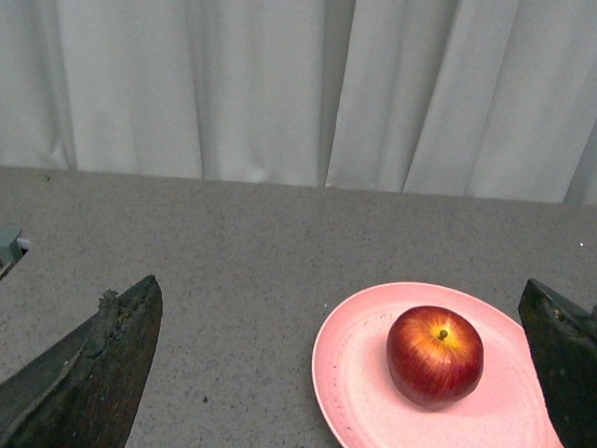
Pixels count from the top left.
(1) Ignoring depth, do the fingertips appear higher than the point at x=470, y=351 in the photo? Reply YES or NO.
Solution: YES
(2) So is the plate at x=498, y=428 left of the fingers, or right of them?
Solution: right
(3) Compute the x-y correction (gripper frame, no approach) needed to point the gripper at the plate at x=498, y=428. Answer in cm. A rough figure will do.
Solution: 16 right, then 27 down
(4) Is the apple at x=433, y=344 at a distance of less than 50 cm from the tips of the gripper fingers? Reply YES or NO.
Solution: YES
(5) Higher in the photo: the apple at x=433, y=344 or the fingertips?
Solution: the fingertips
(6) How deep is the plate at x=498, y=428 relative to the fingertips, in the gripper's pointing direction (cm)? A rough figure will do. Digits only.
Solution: 14
